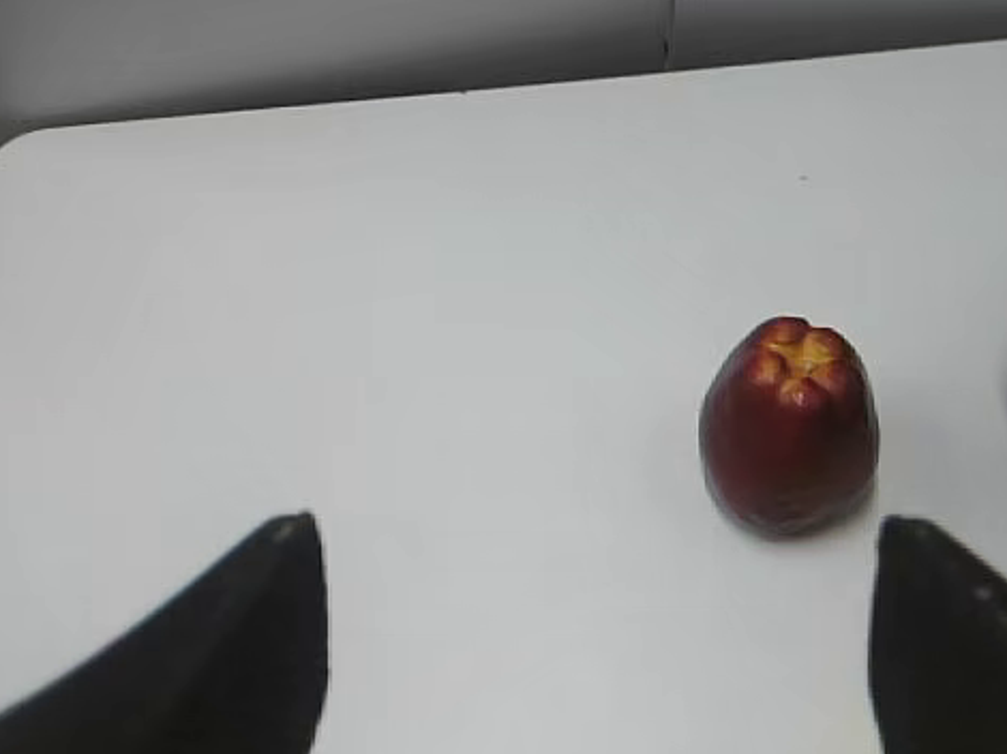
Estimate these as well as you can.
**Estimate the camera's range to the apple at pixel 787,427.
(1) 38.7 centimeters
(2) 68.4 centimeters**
1

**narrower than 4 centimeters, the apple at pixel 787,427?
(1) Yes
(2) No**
2

